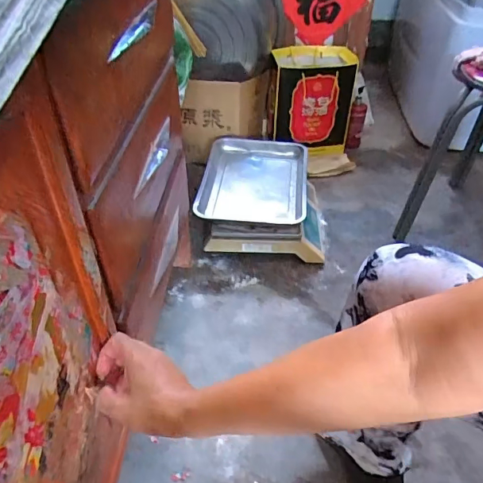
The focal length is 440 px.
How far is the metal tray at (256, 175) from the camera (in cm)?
124.8
